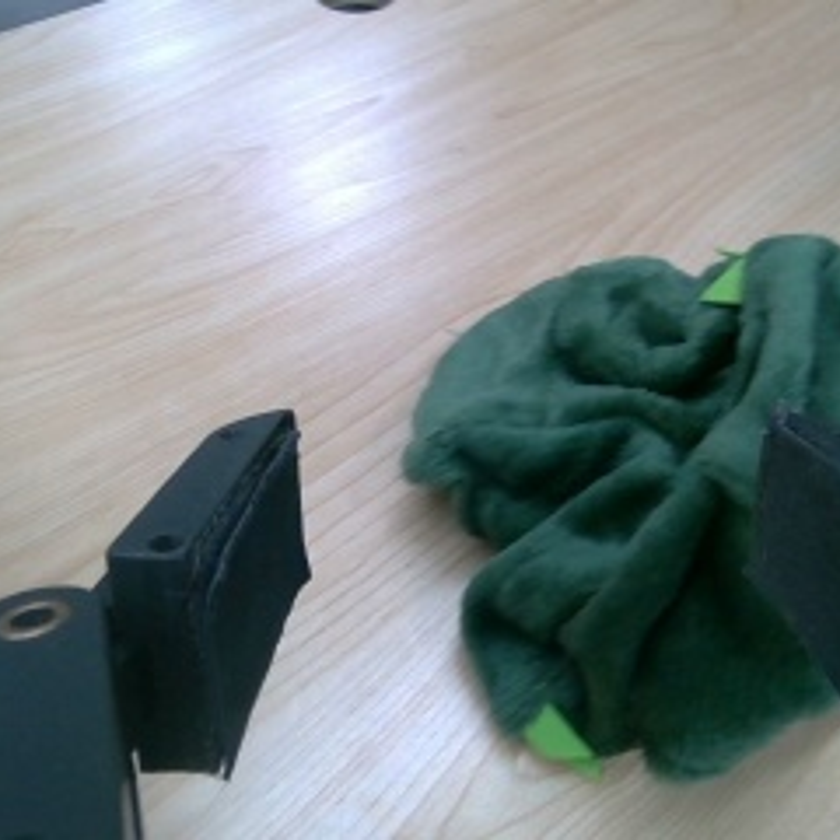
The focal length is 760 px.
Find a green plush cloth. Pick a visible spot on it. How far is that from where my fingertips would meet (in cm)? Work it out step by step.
Where the fingertips would meet: pixel (513, 470), depth ~ 11.4 cm
Green plush cloth: pixel (603, 393), depth ~ 21.8 cm
Ahead = object depth - fingertip depth = 21.8 - 11.4 = 10.4 cm
Right of the fingertips ~ 3.5 cm
Down from the fingertips ~ -1.5 cm
Straight-line distance = sqrt(ahead**2 + right**2 + down**2) = sqrt(10.4**2 + 3.5**2 + (-1.5)**2) = 11.1 cm
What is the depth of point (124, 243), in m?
0.32
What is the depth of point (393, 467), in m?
0.26
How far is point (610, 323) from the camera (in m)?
0.23
